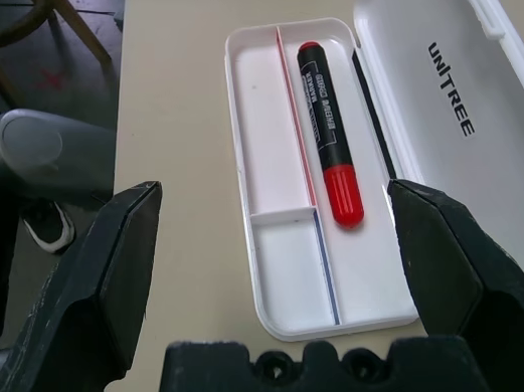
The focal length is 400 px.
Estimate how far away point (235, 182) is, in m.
0.23
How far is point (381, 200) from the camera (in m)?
0.22
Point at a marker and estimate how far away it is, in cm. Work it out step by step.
Position in the image: (335, 157)
Opposite edges: (315, 138), (343, 131)
Span in pixels = sqrt((343 - 315)^2 + (138 - 131)^2) = 29 px
True span: about 1.6 cm
Depth = focal length * true span / span in pixels = 400 * 1.6 / 29 = 22.1 cm
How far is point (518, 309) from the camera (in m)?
0.07
